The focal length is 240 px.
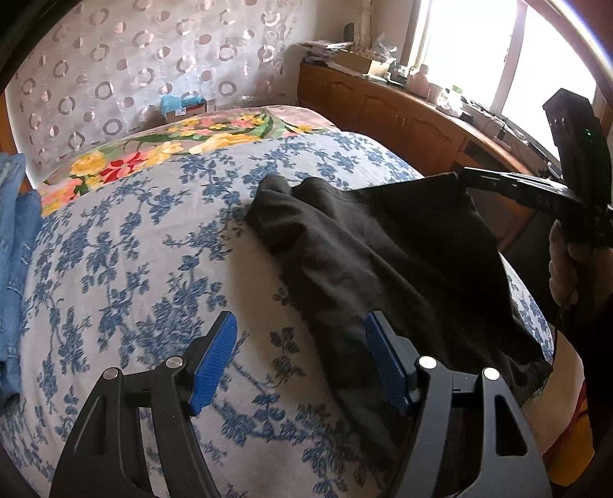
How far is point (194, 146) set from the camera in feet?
2.530

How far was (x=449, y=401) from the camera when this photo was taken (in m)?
0.051

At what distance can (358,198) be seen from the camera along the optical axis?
0.743 feet

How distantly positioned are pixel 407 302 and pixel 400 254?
0.164 feet

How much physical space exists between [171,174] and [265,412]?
0.257 metres

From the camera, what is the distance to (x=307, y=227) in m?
0.170

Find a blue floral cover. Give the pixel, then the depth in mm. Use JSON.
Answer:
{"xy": [134, 238], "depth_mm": 175}

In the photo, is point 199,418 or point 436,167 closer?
point 199,418

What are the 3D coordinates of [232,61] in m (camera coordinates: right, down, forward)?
(-0.498, -1.449, 1.238)

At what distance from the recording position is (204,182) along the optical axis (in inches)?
9.06

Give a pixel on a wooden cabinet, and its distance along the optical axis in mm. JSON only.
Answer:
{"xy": [402, 115], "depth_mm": 1097}

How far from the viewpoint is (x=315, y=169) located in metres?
0.266

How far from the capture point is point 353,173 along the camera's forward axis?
27.3 centimetres

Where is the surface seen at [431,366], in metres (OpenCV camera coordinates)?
(0.046, 0.038, 0.068)

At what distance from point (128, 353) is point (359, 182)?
0.279 m

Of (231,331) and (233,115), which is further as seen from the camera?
(233,115)

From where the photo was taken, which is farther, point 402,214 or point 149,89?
point 149,89

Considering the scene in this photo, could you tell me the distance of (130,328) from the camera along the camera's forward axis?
12.9 cm
